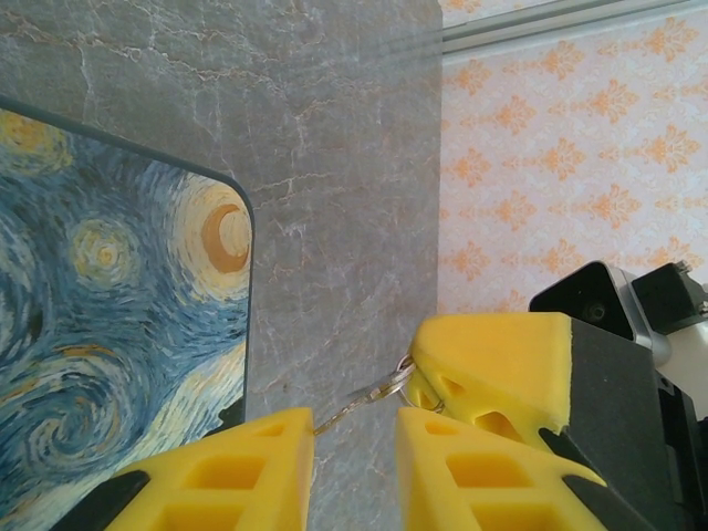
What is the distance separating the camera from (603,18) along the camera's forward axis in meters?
0.573

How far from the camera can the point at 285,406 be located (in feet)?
0.920

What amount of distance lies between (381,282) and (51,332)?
13.86 inches

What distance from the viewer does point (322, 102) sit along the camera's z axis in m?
0.319

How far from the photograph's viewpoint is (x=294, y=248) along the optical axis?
0.946 feet

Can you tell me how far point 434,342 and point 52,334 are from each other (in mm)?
83

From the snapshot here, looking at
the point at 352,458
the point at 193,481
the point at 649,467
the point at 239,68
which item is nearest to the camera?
the point at 193,481

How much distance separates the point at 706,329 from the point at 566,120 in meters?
0.525

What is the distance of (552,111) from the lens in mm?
609

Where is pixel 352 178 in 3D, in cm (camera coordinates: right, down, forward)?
(0.3, -7.3, 36.3)

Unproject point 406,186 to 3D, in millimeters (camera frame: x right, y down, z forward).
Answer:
(64, -89, 484)

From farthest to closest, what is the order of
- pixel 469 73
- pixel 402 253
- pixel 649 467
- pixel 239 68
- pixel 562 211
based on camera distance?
pixel 469 73, pixel 562 211, pixel 402 253, pixel 239 68, pixel 649 467

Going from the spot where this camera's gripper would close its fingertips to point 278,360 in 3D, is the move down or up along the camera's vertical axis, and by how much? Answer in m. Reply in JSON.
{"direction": "down", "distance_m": 0.024}

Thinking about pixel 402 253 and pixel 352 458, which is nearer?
pixel 352 458

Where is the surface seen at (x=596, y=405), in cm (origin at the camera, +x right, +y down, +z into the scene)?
(5.7, 3.2, 9.8)

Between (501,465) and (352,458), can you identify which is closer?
(501,465)

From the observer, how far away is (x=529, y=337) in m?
0.108

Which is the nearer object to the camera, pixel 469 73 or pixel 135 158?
pixel 135 158

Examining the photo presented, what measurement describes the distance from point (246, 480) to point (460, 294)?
0.597m

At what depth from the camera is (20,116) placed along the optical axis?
7.6cm

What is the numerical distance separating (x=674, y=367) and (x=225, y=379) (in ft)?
0.525

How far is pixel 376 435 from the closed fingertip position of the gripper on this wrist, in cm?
34.4

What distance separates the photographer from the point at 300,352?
0.967 ft

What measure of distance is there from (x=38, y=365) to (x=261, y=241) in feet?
0.594

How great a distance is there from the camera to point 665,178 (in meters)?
0.542

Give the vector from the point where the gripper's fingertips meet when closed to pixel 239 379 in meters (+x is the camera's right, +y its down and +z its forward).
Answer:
(-0.033, -0.001, 0.035)

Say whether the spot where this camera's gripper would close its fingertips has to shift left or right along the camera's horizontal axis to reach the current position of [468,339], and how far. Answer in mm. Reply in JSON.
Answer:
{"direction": "right", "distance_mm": 29}
